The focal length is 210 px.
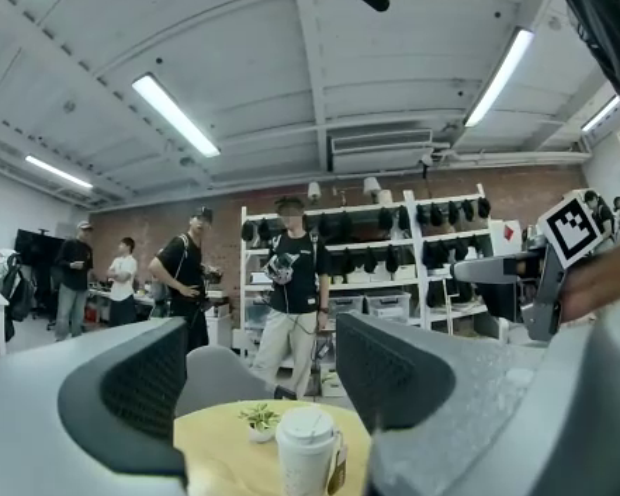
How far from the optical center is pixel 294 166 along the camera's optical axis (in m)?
3.229

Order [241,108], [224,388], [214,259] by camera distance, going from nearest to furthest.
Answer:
[224,388], [241,108], [214,259]

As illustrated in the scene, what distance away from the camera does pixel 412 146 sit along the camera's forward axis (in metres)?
2.514

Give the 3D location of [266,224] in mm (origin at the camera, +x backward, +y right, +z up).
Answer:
(-2526, -521, 283)

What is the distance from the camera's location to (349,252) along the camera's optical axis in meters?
2.378

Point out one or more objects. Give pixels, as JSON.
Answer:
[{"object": "bottle", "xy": [305, 461]}]

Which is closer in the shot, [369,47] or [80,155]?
[369,47]

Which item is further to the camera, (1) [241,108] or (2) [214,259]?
(2) [214,259]

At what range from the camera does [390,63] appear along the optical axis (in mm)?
1542

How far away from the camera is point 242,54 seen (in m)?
1.264

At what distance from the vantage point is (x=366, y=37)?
1258 mm

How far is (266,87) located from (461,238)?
2.696 m

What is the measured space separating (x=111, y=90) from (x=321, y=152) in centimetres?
259.5

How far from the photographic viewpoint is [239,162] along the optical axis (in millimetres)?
3024

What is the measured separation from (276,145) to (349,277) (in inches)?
77.25

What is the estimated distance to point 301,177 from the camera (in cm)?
317.0

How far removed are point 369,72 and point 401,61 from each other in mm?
330

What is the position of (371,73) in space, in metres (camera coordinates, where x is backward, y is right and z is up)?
(-1.662, 0.677, 1.641)
